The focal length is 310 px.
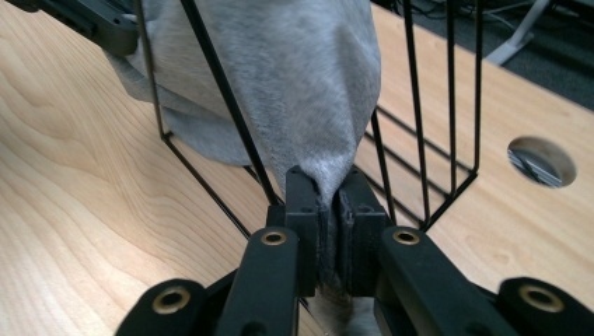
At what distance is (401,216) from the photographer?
216 mm

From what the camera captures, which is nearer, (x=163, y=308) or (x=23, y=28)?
(x=163, y=308)

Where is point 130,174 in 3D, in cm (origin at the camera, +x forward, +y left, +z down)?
(23.1, 12.6, 0.5)

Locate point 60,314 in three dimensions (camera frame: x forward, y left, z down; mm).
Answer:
(178, 138, 86)

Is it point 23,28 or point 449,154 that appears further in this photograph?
point 23,28

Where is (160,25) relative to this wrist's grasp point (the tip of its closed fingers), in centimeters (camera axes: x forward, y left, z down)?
(3.9, 7.7, -7.7)

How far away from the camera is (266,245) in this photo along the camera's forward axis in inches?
2.63

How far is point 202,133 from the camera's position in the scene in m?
0.24

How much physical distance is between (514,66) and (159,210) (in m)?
1.57

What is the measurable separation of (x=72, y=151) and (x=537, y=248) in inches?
13.78

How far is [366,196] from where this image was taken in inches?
3.35

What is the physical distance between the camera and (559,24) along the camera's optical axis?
147.0cm

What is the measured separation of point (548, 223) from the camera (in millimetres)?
214

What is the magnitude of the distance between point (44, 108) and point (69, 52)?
3.06 inches

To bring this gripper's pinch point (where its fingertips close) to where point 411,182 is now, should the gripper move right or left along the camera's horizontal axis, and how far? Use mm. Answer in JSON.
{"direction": "right", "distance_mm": 78}

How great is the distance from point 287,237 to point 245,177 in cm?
16.6

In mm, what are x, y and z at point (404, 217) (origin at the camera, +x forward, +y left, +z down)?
(215, -76, 35)

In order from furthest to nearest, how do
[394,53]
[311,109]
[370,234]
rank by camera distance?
[394,53] → [311,109] → [370,234]

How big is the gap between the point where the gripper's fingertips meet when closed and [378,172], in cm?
13.7

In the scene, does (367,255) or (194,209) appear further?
(194,209)

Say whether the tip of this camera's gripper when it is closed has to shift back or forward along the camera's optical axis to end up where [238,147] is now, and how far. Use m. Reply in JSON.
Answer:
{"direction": "forward", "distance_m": 0.120}

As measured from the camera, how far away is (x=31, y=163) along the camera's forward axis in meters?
0.23

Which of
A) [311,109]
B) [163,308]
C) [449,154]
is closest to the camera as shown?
[163,308]

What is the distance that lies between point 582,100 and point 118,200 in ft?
5.29

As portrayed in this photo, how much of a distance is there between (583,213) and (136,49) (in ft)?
1.03

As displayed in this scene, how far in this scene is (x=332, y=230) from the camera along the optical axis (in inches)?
3.53

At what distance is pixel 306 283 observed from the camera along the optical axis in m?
0.08
